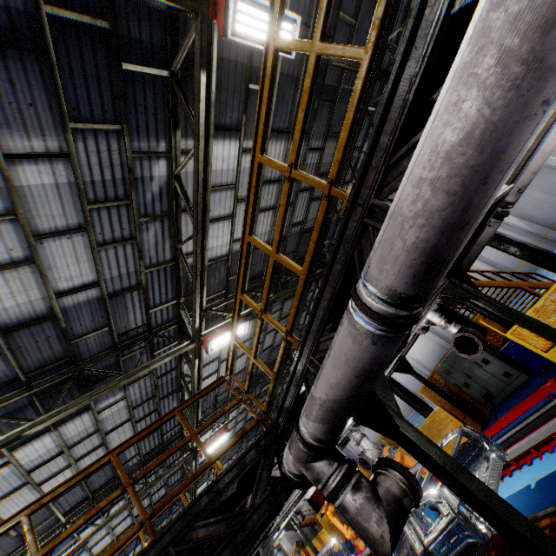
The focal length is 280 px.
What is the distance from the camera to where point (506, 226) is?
20.4m

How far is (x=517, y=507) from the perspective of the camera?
5773 mm

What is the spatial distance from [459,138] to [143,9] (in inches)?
231

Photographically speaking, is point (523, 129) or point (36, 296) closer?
point (523, 129)

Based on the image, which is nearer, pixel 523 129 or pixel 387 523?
pixel 523 129

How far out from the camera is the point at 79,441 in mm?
8680

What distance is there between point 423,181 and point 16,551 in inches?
608

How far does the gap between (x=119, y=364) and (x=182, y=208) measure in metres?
4.98

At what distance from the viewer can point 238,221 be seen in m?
8.75

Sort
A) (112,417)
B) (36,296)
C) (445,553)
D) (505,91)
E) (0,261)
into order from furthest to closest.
1. (112,417)
2. (36,296)
3. (0,261)
4. (445,553)
5. (505,91)

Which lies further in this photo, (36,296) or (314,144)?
(314,144)

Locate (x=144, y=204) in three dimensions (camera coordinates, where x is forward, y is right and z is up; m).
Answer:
(6.31, -3.03, 1.67)

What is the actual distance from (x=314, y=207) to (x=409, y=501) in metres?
9.95

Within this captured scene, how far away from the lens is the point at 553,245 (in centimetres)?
1898

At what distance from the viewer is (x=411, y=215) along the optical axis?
161 cm

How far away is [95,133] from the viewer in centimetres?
499

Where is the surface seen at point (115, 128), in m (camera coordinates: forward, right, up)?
(5.11, -2.98, 2.75)

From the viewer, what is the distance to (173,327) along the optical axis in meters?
8.88

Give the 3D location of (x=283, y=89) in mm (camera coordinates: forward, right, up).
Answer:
(7395, 150, 5003)

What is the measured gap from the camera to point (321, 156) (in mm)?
9969

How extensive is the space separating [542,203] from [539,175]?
1902 millimetres

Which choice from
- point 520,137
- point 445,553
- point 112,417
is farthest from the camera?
point 112,417

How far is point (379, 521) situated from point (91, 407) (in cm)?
862
